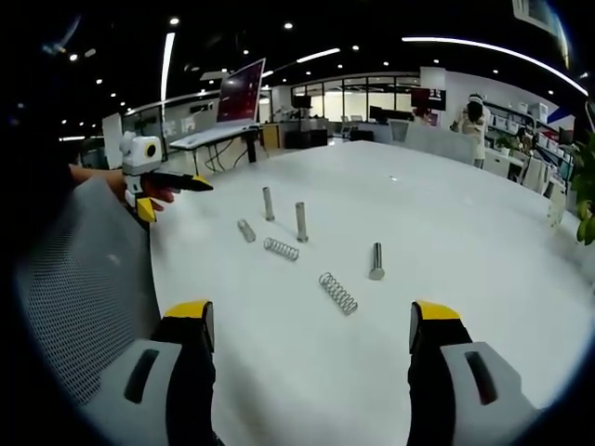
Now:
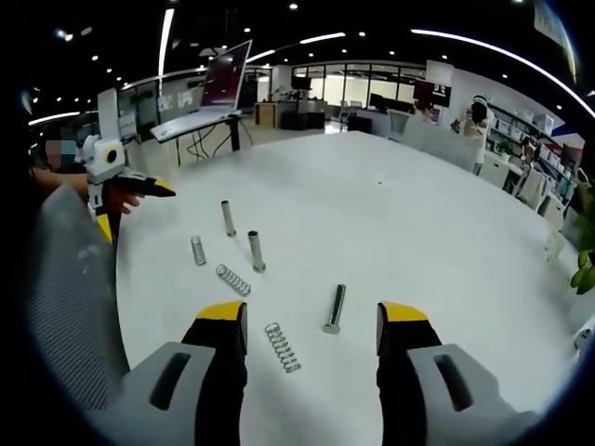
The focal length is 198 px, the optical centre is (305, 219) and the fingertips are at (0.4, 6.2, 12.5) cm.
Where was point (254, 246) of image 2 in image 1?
[299, 218]
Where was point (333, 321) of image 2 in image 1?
[377, 266]
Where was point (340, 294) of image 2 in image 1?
[377, 250]
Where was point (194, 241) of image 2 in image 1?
[241, 223]
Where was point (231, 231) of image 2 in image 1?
[270, 216]
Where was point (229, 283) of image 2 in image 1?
[277, 252]
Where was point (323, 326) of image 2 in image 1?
[369, 274]
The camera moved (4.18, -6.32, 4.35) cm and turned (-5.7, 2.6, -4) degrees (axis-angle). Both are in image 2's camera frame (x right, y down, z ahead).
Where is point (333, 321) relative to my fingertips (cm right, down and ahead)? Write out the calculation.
Same point in image 1: (377, 266)
Lens distortion: too large to triangulate
Estimated depth ≈ 17.7 cm
Right of the camera ≈ 2.8 cm
Down from the camera ≈ 10.1 cm
From the fingertips = (right, down, depth) − fingertips = (2.8, 10.1, 17.7) − (0.4, 6.2, 12.5) = (2.4, 3.9, 5.2) cm
Would the fingertips close on that exact spot? no
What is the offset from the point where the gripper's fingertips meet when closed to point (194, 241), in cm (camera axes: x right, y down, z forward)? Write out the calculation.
Same point in image 1: (241, 223)
Lens distortion: large, but it has little effect on this depth
Without the rotation = (241, 223) rotated by (5.7, -2.6, 4) degrees = (231, 198)
Parallax in y = 198 − 241 = -43 px
Pixels from centre = 198 − 219 = -21 px
Depth = (focal length × move down − pixels from centre × move ahead) / parallax = (198 × (-6.32) − (-21) × 4.35) / (-43) = (-1251.36 − (-91.35)) / (-43) = -1160.01 / (-43) = 27.0 cm
Right of the camera ≈ -17.0 cm
Down from the camera ≈ 3.3 cm
From the fingertips = (right, down, depth) − fingertips = (-17.0, 3.3, 27.0) − (0.4, 6.2, 12.5) = (-17.4, -2.9, 14.5) cm
Would the fingertips close on that exact spot? no
